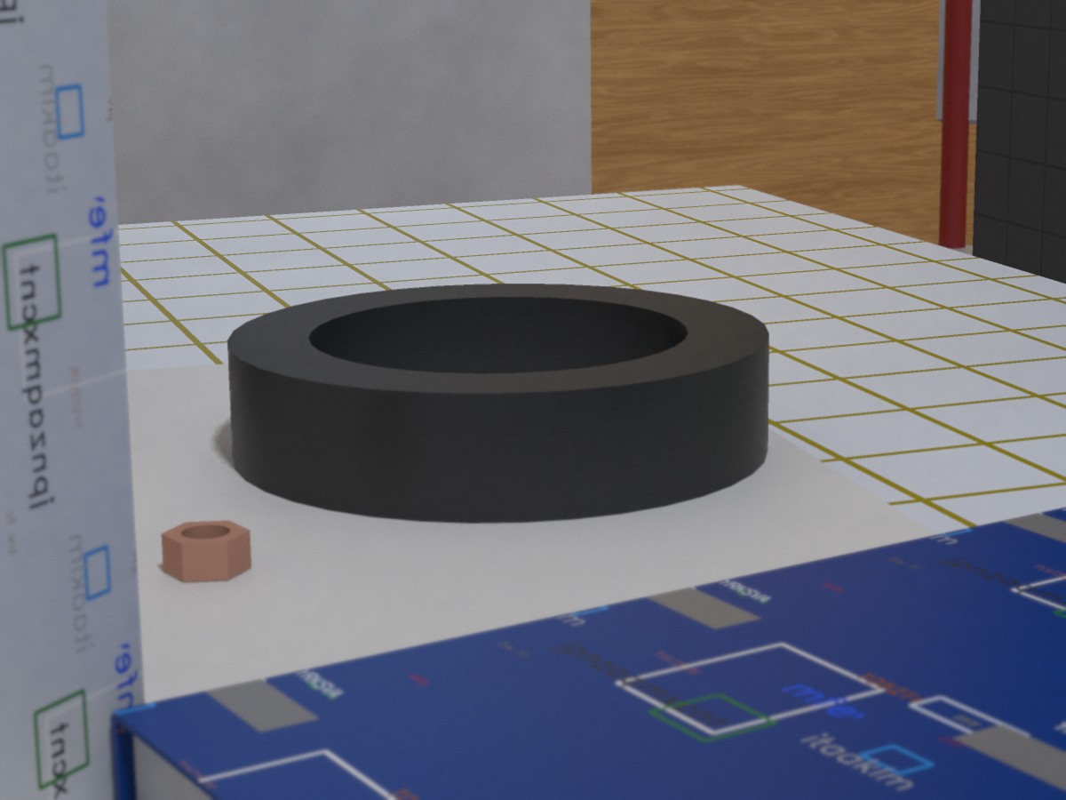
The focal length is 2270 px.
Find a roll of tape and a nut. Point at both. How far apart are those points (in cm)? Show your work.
Roll of tape: pixel (499, 421), depth ~ 40.4 cm
Nut: pixel (206, 551), depth ~ 37.6 cm
Offset in the image plane ~ 5.3 cm
Depth offset = 40.4 - 37.6 = 2.8 cm
Distance = sqrt(offset in the image plane**2 + depth offset**2) = sqrt(5.3**2 + 2.8**2) = 6.0 cm
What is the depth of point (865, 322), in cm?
59.1
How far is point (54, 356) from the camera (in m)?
0.268
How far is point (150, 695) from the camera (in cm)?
32.6
